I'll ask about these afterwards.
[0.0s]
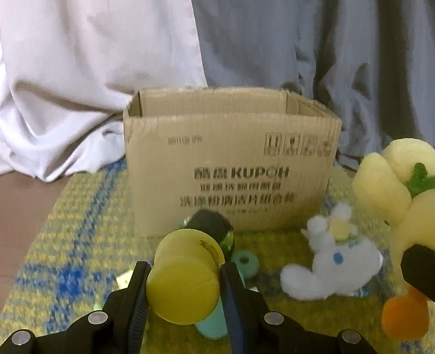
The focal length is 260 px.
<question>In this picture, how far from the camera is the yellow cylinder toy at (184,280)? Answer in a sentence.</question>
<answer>The depth of the yellow cylinder toy at (184,280) is 9.7 centimeters.</answer>
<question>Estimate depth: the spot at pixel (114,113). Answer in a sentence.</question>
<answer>The image puts the spot at pixel (114,113) at a depth of 49.1 centimeters.</answer>
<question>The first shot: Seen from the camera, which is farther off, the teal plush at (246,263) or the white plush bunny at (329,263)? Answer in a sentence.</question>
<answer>Between the teal plush at (246,263) and the white plush bunny at (329,263), the one lying at greater depth is the teal plush.</answer>
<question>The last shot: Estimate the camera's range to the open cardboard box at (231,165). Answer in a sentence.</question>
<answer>Along the camera's viewing axis, the open cardboard box at (231,165) is 27.0 centimeters out.</answer>
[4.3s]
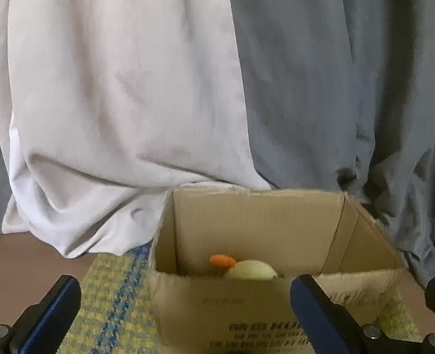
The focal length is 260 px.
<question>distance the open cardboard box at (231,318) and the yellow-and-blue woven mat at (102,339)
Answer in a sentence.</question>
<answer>The distance from the open cardboard box at (231,318) to the yellow-and-blue woven mat at (102,339) is 18.7 centimeters.</answer>
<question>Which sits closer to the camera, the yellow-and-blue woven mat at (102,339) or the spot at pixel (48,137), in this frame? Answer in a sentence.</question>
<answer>For the yellow-and-blue woven mat at (102,339) versus the spot at pixel (48,137), closer to the camera is the yellow-and-blue woven mat at (102,339).</answer>
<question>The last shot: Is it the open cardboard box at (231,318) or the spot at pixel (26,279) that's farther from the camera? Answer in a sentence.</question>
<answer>Of the open cardboard box at (231,318) and the spot at pixel (26,279), the one sitting further away is the spot at pixel (26,279).</answer>
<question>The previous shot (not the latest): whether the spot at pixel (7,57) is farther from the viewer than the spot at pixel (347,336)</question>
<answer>Yes.</answer>
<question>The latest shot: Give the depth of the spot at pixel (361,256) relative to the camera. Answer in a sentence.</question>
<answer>The z-distance from the camera to the spot at pixel (361,256) is 27.1 centimeters.</answer>
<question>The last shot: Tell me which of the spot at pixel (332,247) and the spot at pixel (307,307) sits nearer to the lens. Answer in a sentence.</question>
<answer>Comparing the spot at pixel (332,247) with the spot at pixel (307,307), the nearer to the camera is the spot at pixel (307,307).</answer>
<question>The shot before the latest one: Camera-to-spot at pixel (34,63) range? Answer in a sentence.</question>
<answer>The range from the camera to the spot at pixel (34,63) is 31.4 centimeters.</answer>
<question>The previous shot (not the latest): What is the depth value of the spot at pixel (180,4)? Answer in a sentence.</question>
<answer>From the lens, the spot at pixel (180,4) is about 44.0 centimeters away.</answer>
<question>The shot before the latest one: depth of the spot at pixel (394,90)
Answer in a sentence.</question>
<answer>From where the picture was taken, the spot at pixel (394,90) is about 46.1 centimeters away.</answer>
